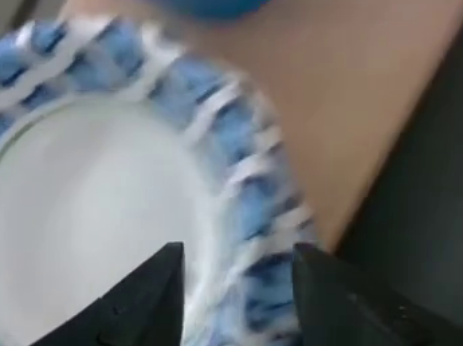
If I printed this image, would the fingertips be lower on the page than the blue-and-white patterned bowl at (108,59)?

yes

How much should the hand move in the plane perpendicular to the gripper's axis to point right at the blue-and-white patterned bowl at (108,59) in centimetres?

left 5.3; up 4.2

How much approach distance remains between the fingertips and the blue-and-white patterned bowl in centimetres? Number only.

11.1

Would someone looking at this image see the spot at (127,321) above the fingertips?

no

